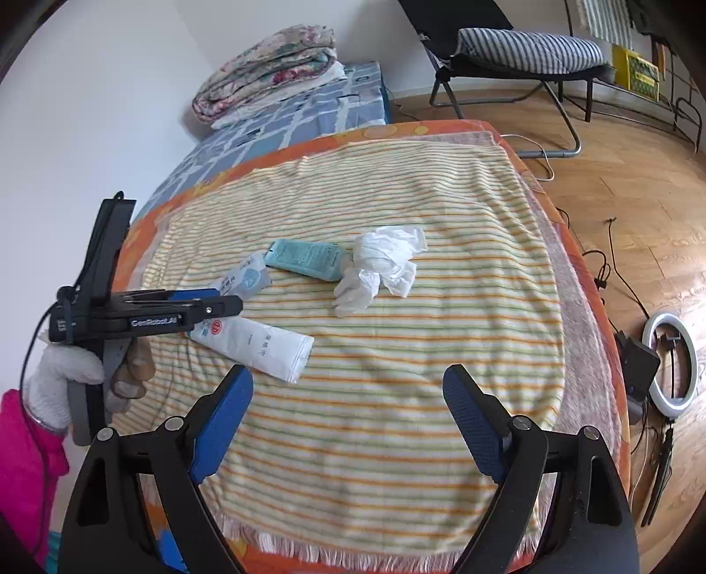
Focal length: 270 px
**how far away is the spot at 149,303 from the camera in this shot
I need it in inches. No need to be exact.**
6 in.

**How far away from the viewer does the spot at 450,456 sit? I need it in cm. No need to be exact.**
14 cm.

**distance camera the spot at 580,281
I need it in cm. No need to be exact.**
18 cm.

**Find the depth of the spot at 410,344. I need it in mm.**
193 mm.

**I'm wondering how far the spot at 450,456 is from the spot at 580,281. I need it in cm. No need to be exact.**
19 cm.

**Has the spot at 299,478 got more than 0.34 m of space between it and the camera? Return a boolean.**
False

